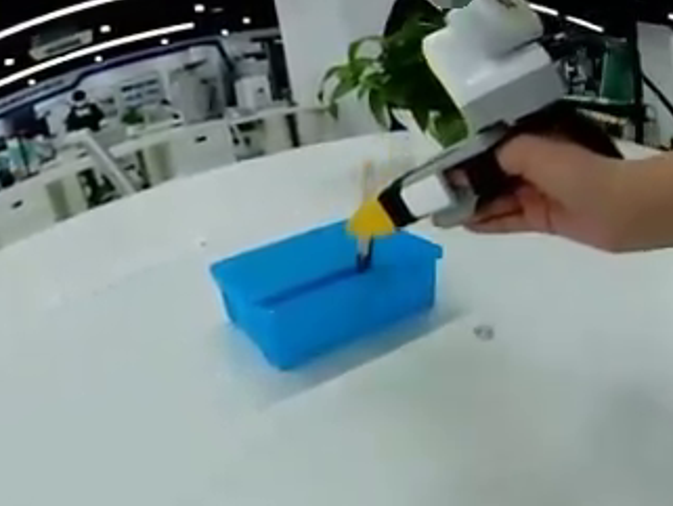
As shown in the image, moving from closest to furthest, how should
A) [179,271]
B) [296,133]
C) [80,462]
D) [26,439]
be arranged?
1. [80,462]
2. [26,439]
3. [179,271]
4. [296,133]

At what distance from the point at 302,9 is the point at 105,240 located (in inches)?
116.20

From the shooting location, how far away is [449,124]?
681 mm

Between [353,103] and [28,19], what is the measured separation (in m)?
3.359

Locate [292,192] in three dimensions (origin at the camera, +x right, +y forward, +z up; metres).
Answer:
(-0.074, 0.777, 0.108)

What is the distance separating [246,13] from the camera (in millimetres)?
4467

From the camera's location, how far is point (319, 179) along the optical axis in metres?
0.832

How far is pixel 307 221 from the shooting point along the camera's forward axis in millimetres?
618

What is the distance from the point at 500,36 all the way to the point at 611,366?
24.1 cm

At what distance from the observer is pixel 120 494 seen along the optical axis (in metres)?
0.213

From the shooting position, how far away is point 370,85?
2.408 feet

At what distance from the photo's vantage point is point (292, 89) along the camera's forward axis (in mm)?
3434

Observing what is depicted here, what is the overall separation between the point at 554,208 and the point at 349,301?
0.161 metres

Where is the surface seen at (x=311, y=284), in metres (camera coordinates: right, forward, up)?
(-0.024, 0.427, -0.031)

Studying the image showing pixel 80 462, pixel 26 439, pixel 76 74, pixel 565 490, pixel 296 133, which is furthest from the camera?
pixel 76 74

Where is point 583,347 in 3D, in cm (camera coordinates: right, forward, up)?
(20.0, 31.0, -6.1)

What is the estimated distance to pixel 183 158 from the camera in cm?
255.0

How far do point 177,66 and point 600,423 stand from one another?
16.647ft

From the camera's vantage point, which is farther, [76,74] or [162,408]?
[76,74]

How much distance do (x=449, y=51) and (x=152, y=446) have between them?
30.4cm

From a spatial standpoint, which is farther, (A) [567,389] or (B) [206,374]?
(B) [206,374]

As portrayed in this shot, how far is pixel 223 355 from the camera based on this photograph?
340 mm
